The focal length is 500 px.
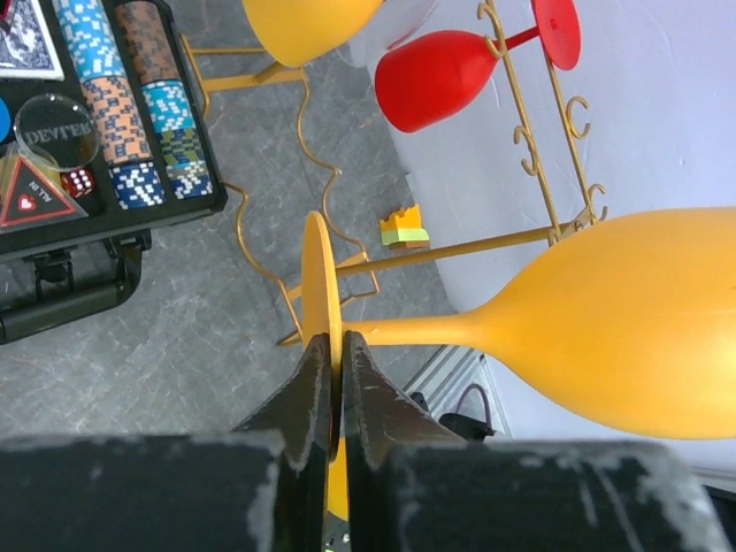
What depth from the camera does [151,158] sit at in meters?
0.42

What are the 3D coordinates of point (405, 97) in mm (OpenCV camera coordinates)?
(35, -169, 470)

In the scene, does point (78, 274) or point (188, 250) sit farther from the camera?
point (188, 250)

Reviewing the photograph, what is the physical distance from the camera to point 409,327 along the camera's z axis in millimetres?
153

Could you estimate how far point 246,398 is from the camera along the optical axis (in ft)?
1.75

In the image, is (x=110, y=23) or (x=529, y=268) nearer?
(x=529, y=268)

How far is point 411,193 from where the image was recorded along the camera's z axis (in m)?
0.82

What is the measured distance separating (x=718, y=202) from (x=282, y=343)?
56.8 centimetres

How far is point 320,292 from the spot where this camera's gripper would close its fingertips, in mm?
15

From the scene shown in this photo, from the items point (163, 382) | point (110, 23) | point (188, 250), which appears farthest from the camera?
point (188, 250)

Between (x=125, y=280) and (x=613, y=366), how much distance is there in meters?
0.40

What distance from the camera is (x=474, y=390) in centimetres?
89.2

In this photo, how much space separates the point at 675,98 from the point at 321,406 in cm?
69.4

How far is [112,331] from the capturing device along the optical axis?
1.428ft

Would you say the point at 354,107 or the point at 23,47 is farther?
the point at 354,107

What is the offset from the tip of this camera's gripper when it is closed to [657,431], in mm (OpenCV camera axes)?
(93, 27, 0)

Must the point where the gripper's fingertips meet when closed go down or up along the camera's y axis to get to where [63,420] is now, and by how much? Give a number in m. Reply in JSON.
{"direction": "down", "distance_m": 0.100}

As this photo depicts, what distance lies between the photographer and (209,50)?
549 mm

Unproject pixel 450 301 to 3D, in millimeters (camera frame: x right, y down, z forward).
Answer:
(142, 45, 875)

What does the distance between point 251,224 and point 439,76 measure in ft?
0.86

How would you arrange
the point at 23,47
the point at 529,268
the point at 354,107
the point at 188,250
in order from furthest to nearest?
the point at 354,107
the point at 188,250
the point at 23,47
the point at 529,268

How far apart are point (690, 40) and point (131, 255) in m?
0.65

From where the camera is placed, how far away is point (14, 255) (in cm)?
34.0

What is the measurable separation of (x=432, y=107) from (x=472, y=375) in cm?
55.6

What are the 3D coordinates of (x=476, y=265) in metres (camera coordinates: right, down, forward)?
(0.184, -0.019, 0.857)

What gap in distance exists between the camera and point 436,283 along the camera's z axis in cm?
84.6

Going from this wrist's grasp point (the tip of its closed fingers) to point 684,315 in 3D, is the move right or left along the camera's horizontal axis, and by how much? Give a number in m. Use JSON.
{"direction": "right", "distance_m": 0.093}
